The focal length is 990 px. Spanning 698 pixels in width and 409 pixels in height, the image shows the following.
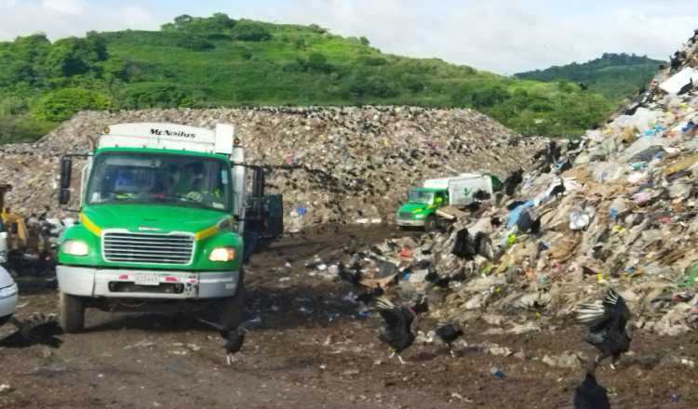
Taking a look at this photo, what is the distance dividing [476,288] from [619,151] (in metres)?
4.29

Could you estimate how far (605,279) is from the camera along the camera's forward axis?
12391mm

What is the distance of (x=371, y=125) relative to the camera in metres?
41.2

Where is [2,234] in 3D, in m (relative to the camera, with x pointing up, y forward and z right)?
(-0.49, 16.09, -5.66)

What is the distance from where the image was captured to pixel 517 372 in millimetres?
9758

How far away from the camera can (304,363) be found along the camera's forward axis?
10516mm

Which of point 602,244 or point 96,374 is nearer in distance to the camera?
point 96,374

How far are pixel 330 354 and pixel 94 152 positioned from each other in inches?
166

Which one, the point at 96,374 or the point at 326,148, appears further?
the point at 326,148

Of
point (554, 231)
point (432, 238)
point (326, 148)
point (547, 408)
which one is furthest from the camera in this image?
point (326, 148)

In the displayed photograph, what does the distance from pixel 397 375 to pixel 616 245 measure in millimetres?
4702

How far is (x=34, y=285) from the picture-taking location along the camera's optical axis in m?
17.7

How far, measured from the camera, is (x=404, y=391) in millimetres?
9016

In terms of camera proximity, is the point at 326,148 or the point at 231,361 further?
the point at 326,148

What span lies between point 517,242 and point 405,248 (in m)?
5.81

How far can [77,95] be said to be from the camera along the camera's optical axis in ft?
236

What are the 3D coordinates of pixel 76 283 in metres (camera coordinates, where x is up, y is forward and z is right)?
(-0.93, 11.56, -3.20)

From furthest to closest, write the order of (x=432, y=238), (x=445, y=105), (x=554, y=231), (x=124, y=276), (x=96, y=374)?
(x=445, y=105) > (x=432, y=238) > (x=554, y=231) > (x=124, y=276) > (x=96, y=374)

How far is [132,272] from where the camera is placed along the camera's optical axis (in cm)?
1149

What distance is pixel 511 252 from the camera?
14.7m

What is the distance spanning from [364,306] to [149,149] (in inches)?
175

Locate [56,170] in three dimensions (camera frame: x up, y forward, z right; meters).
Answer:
(1.25, 36.34, -10.80)

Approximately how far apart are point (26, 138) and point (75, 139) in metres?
13.5
